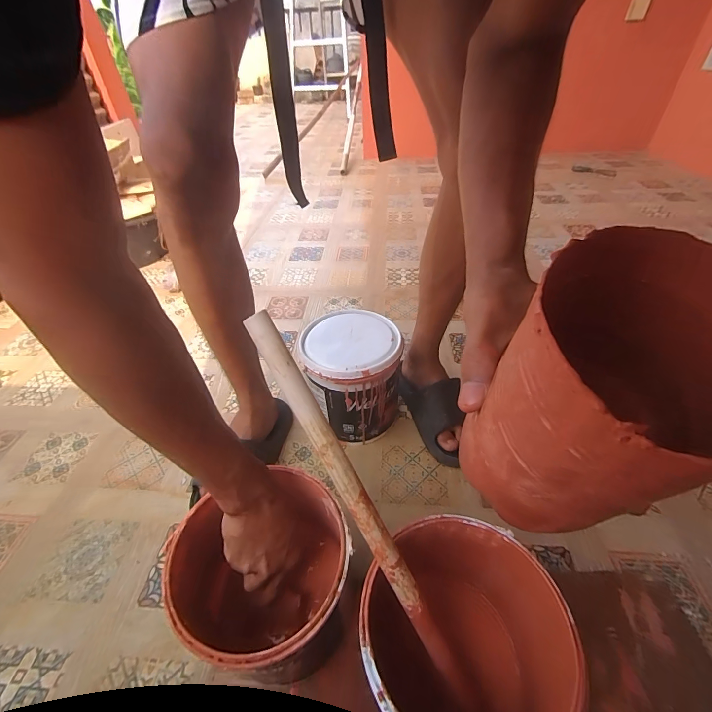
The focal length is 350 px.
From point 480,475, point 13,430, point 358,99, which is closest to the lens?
point 480,475

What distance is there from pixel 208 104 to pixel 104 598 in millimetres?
638

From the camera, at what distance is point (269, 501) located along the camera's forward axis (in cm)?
36.1

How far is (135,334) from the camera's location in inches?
9.46

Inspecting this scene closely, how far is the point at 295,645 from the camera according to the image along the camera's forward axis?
0.974 feet

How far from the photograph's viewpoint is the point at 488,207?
10.45 inches

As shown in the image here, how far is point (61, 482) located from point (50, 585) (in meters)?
0.18

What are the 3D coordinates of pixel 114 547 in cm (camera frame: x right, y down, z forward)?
(-37.2, 29.4, 54.1)

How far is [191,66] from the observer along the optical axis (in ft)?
1.08

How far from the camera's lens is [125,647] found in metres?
0.45

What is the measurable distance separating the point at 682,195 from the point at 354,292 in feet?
5.22

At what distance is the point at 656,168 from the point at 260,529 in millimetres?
2285

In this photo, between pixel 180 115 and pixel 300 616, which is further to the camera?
pixel 300 616

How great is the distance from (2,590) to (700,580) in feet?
3.21

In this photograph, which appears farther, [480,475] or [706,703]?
[706,703]

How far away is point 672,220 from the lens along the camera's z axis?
5.067 ft

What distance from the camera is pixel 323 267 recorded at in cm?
116.8

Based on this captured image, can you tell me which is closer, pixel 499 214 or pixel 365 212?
pixel 499 214

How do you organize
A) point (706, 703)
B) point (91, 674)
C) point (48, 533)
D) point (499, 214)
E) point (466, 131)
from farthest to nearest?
point (48, 533) → point (91, 674) → point (706, 703) → point (466, 131) → point (499, 214)

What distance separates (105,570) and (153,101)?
60.9cm

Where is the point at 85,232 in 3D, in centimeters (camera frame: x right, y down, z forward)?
(-14.7, -6.7, 19.1)

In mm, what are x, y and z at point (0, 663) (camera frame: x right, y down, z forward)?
(-447, 386, 442)

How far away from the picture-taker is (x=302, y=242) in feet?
4.36
